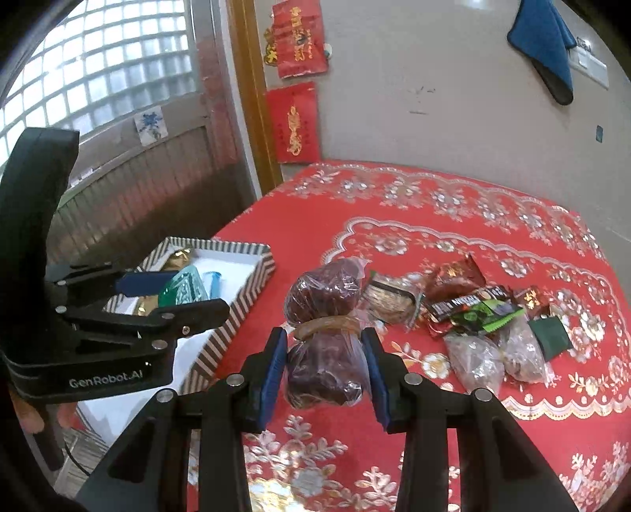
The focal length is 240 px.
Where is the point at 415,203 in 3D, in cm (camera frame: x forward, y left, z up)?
(43.3, -18.2, 13.2)

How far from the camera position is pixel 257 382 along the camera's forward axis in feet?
0.246

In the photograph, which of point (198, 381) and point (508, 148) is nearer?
point (198, 381)

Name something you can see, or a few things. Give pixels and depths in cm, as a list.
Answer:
- red tablecloth (493, 205): 41.5 cm

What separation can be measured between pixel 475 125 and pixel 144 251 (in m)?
0.872

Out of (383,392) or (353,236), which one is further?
(353,236)

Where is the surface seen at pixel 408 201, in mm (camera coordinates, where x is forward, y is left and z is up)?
(438, -170, 136)

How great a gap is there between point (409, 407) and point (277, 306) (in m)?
0.232

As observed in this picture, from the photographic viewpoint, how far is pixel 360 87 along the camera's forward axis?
0.505m

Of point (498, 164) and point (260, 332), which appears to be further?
point (498, 164)

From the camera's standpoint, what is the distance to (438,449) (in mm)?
43

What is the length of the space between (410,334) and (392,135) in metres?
0.551

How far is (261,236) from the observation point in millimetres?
399

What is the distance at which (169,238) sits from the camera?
1.207 ft

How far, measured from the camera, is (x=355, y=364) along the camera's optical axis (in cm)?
8.7

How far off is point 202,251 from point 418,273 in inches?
12.65

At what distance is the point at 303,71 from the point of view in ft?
1.689

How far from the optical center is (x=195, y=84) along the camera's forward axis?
43.4 cm
